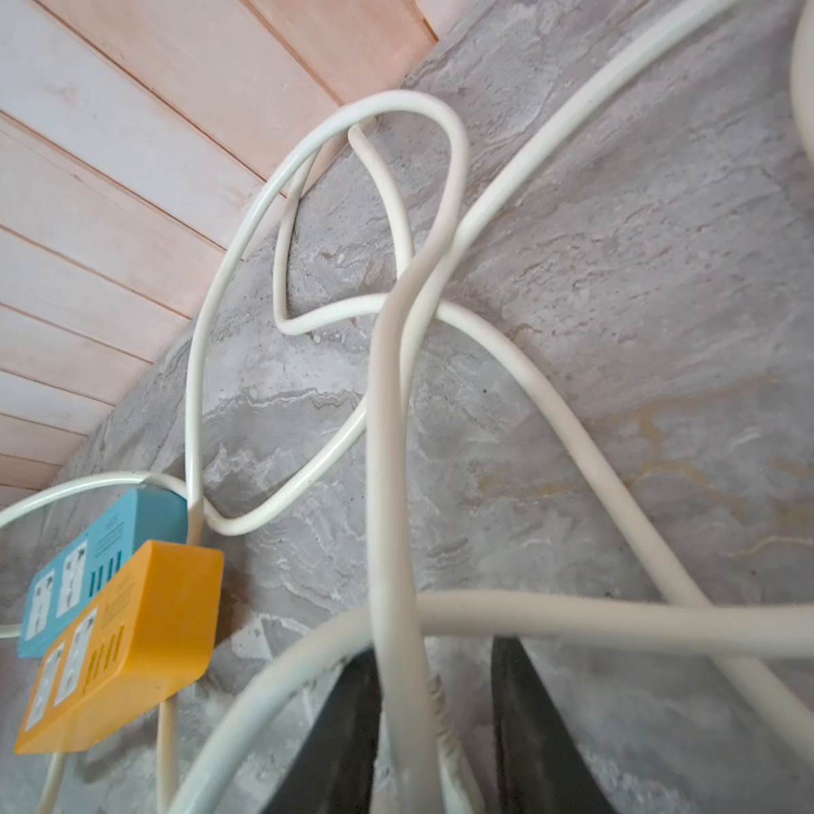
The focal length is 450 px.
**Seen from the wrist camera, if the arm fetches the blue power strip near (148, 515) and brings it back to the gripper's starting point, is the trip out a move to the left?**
Yes

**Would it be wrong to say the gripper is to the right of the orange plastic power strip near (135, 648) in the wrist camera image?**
No

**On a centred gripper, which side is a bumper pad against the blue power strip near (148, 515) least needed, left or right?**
Right

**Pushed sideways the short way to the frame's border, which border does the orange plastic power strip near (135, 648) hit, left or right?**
Left

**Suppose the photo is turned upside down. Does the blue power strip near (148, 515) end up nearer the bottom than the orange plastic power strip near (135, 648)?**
Yes

